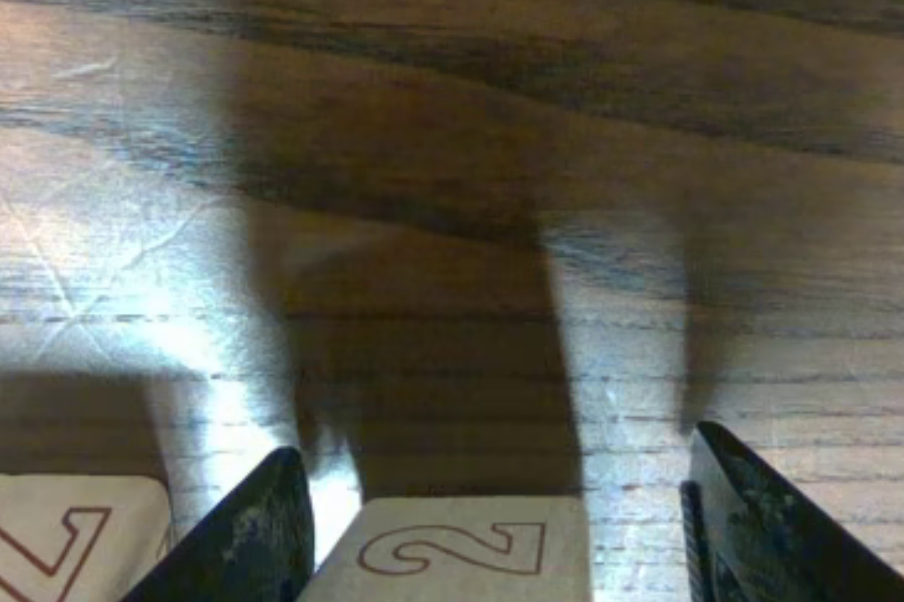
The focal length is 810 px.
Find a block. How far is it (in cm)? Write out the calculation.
Location: (449, 580)
Endpoints: (313, 580), (588, 580)
Size in pixels = 588 - 313 = 275 px
Real size ≈ 2.9 cm
Distance = focal length × real size / size in pixels = 810 × 2.9 / 275 = 8.5 cm
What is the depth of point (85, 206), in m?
0.088
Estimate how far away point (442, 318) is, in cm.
9.5
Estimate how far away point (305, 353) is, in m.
0.096
